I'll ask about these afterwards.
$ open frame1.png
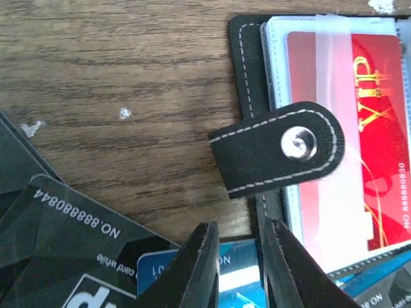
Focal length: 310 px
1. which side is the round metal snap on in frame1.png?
right
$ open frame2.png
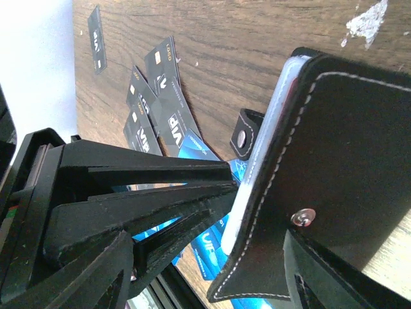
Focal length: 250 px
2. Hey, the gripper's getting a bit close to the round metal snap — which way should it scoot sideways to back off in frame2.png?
left
